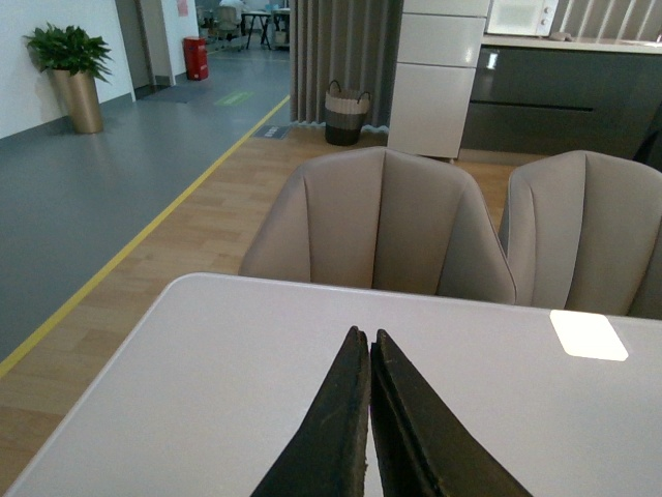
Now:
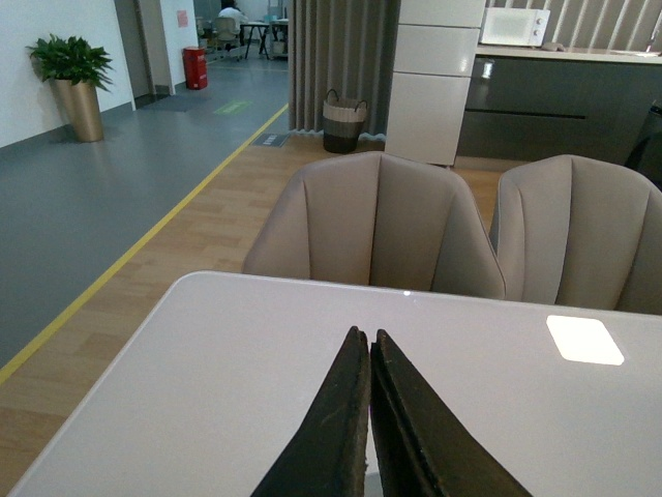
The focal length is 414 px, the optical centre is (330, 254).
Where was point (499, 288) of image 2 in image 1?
[508, 290]
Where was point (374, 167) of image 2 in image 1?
[378, 163]
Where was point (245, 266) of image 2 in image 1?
[243, 265]
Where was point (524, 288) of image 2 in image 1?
[534, 291]
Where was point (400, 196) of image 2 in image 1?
[405, 193]
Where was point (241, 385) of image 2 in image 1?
[237, 396]
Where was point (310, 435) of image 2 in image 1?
on the gripper
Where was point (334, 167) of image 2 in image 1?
[336, 163]
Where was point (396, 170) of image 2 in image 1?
[401, 166]
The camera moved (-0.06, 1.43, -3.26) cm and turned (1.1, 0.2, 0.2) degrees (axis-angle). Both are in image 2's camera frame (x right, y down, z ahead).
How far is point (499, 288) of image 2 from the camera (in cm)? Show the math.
Match in image 1: (508, 290)
Lens distortion: small
Corrected for the turn = (508, 290) rotated by (-1.1, -0.2, -0.2) degrees = (507, 297)
Parallax in y = 297 − 288 = 9 px, too small to triangulate
Depth by eye ≈ 72.6 cm
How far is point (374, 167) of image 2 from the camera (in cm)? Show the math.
Match in image 1: (378, 163)
Lens distortion: small
Corrected for the turn = (378, 163) rotated by (-1.1, -0.2, -0.2) degrees = (376, 171)
Parallax in y = 171 − 167 = 4 px, too small to triangulate
Depth by eye ≈ 75.6 cm
